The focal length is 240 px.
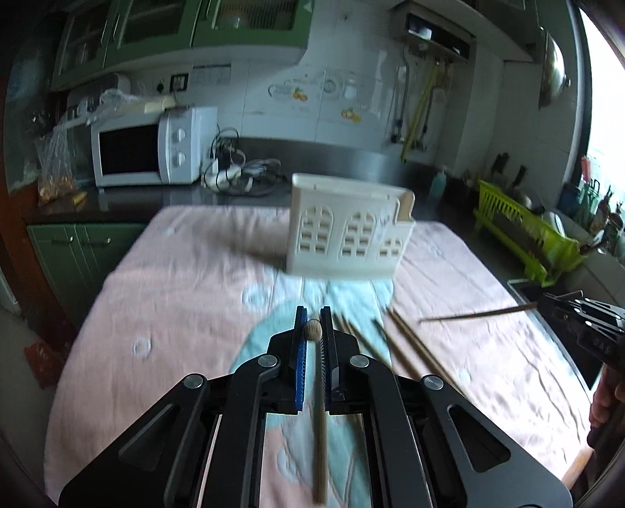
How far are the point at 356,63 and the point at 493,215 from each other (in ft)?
2.788

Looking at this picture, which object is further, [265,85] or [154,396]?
[265,85]

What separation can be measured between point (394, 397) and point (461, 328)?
1.104 feet

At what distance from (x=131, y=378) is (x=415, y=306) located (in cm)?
39.9

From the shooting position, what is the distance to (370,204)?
0.316 metres

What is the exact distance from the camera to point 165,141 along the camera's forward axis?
0.562 m

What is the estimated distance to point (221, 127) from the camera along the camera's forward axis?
0.895 metres

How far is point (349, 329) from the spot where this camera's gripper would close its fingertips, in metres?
0.182

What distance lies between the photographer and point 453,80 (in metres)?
0.840

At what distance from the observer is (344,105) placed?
3.048 ft

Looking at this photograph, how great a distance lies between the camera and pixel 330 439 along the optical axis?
0.176 meters

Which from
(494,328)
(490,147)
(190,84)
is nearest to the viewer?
(494,328)

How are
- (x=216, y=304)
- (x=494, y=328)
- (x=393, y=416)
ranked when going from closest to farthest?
1. (x=393, y=416)
2. (x=216, y=304)
3. (x=494, y=328)

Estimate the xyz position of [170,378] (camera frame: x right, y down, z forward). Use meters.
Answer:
(-0.151, 0.131, 0.193)

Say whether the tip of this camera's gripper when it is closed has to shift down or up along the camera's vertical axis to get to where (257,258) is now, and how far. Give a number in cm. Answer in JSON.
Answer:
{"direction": "up", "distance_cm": 2.5}

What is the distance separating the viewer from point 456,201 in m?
0.986

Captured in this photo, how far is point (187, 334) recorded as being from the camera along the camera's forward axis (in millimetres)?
245

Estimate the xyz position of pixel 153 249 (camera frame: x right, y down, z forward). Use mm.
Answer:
(-290, -5, 363)

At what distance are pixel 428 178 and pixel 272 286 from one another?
111.8 cm

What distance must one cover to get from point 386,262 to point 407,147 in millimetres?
927

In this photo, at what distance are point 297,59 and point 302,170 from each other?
0.488 meters

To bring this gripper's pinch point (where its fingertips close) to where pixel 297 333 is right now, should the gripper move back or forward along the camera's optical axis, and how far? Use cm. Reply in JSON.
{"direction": "back", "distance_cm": 3.3}

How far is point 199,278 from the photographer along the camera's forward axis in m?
0.329

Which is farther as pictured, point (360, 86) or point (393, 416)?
point (360, 86)

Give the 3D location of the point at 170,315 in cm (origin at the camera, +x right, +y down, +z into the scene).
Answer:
(-18.4, 8.0, 26.1)

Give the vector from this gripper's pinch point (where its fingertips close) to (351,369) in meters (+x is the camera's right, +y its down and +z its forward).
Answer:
(0.013, 0.007, -0.053)

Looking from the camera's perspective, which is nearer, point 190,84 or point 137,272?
point 137,272
